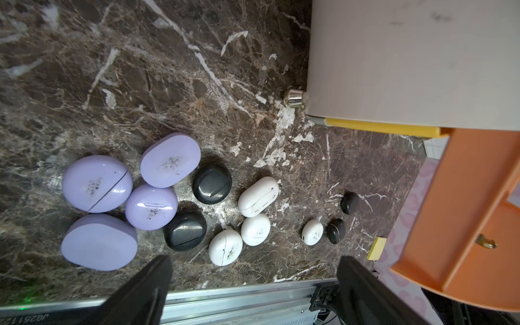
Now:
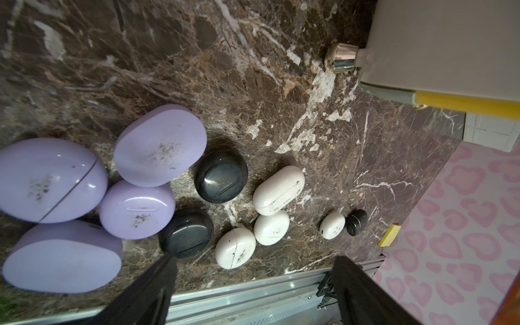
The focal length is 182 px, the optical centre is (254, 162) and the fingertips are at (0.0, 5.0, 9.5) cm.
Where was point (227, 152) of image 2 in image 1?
[215, 165]
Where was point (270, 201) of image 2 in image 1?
[251, 204]
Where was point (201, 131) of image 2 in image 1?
[197, 150]
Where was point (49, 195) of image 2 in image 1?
[98, 191]
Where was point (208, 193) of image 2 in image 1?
[202, 196]
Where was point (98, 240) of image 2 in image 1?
[123, 228]
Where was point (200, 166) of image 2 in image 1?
[196, 176]
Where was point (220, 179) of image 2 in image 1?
[211, 184]
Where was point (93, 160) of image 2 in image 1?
[125, 170]
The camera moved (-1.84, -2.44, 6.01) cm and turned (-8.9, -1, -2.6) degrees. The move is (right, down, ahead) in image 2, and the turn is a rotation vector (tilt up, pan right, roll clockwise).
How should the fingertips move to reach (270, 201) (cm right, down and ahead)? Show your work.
In image 1: (251, 204)
Lens distortion: small
With the camera's turn undone = (251, 204) rotated by (8.9, 1, 2.6) degrees = (253, 175)
Shift in y = 175 - 201 = -26 px
Pixels from centre = 175 - 162 = 13 px
Depth = (focal length * move down - pixels from centre * move ahead) / shift = (182 * (-2.44) - 13 * 6.01) / (-26) = (-444.08 - 78.13) / (-26) = -522.21 / (-26) = 20.1 cm
Right of the camera ≈ 1.8 cm
Down from the camera ≈ 4.1 cm
Offset = (right, down, depth) - fingertips = (1.8, 4.1, 20.1) - (0.0, 5.0, 9.5) = (1.8, -0.9, 10.6) cm
If I closed now, would that point be between the fingertips? no
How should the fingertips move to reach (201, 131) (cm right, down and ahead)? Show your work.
In image 1: (197, 150)
Lens distortion: small, but non-square pixels can throw off triangulation
Estimated depth ≈ 12.4 cm
Right of the camera ≈ -3.6 cm
Down from the camera ≈ -1.9 cm
Offset = (right, down, depth) - fingertips = (-3.6, -1.9, 12.4) - (0.0, 5.0, 9.5) = (-3.6, -6.9, 2.9) cm
If I closed now, would that point be between the fingertips? no
